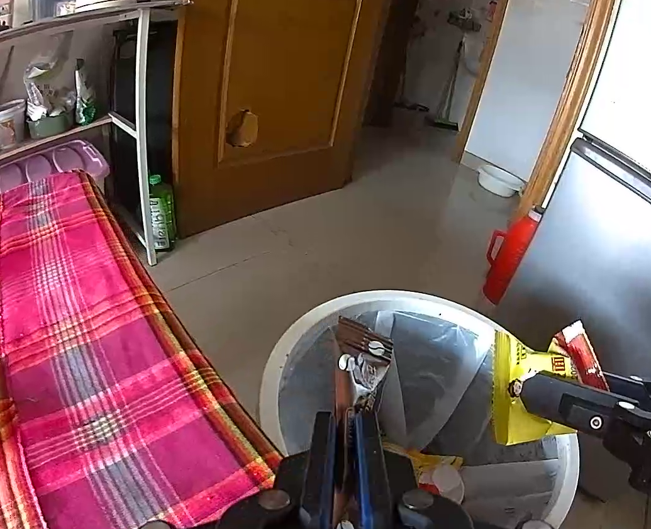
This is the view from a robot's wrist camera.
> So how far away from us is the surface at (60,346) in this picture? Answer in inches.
7.3 in
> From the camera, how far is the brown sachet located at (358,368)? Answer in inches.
5.3 in
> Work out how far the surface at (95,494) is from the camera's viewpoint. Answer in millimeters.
123 mm
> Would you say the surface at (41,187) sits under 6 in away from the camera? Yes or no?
No
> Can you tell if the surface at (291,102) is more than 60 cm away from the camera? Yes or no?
Yes
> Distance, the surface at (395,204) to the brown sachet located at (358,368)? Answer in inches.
62.1 in
